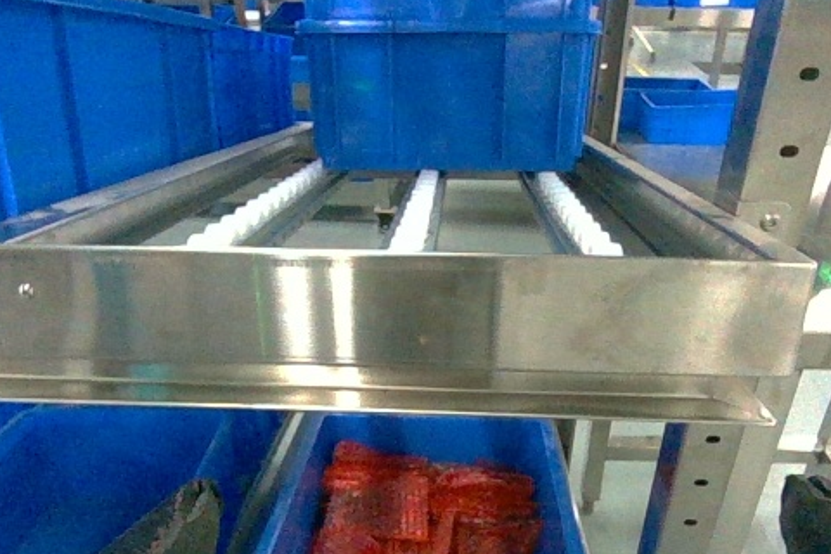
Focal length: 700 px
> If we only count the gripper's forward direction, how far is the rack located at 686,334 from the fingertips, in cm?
26.2
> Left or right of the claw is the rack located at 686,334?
right
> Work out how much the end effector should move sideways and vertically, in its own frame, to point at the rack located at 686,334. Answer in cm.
right by 12.5, down by 11.6
